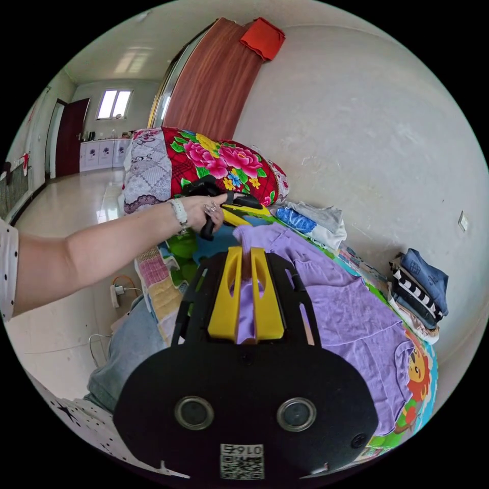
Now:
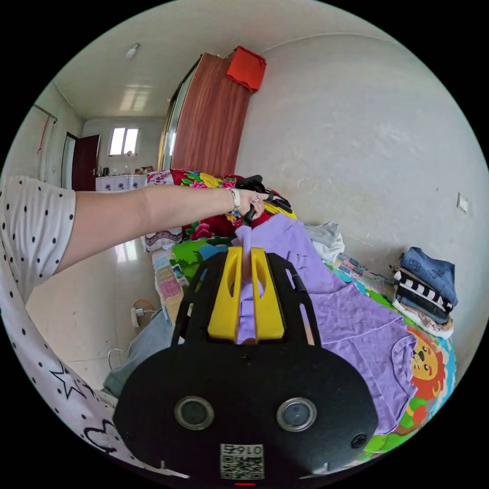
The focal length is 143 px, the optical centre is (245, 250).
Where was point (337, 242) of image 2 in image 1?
[340, 229]
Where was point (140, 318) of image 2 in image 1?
[120, 296]
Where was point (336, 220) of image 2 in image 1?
[340, 206]
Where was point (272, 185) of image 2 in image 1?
[273, 157]
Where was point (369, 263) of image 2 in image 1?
[365, 255]
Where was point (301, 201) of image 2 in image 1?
[303, 179]
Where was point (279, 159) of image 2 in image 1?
[286, 132]
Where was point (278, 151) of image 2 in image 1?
[286, 124]
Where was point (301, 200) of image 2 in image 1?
[304, 178]
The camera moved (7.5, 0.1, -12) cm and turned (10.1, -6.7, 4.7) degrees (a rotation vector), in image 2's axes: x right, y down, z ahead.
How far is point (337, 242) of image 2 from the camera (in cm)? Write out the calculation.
Match in image 1: (340, 229)
Lens distortion: too large to triangulate
Estimated depth ≈ 90.9 cm
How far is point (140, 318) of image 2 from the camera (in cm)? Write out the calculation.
Match in image 1: (120, 296)
Lens distortion: too large to triangulate
Estimated depth ≈ 98.9 cm
